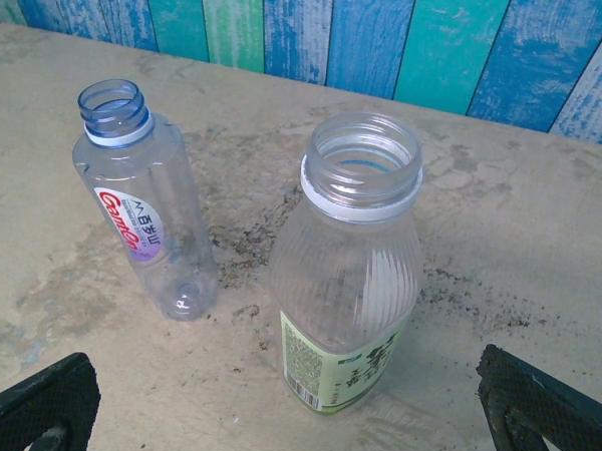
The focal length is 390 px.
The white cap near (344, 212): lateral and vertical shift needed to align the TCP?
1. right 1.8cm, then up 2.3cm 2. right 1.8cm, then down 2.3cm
1. right 1.8cm, then up 2.3cm
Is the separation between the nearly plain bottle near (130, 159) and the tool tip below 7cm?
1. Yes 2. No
2. No
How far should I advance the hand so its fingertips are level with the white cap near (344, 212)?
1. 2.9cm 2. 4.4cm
2. 4.4cm
